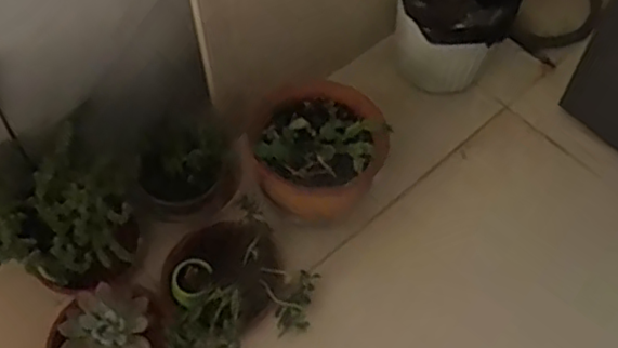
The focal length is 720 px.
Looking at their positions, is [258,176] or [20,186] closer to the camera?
[20,186]

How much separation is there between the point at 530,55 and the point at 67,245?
110.4cm

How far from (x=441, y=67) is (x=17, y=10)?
861 millimetres

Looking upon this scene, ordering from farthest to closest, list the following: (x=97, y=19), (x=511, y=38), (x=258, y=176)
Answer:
(x=511, y=38) > (x=258, y=176) > (x=97, y=19)

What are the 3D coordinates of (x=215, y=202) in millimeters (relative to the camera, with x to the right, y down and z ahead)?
(-177, 54, 1380)

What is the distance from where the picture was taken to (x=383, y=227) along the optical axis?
4.716 feet

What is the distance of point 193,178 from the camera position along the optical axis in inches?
54.91

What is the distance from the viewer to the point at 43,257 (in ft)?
3.802

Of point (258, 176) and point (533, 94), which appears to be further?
point (533, 94)

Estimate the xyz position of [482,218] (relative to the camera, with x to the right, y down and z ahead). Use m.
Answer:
(0.352, 0.091, 1.468)

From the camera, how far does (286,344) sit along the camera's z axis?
4.466 ft

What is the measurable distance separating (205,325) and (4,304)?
35.8cm

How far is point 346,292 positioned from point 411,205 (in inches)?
8.52

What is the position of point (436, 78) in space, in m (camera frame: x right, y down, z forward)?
(0.275, -0.206, 1.550)

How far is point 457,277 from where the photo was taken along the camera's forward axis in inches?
57.15

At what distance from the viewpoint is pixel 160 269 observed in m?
1.360

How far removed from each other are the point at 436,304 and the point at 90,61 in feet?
2.606

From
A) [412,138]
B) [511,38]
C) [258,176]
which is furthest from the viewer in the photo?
[511,38]

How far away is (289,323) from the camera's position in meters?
1.286

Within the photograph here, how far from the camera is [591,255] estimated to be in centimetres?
143.7

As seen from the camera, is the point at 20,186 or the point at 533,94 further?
the point at 533,94

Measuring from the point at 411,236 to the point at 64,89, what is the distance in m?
0.711

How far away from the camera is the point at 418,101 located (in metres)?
1.572
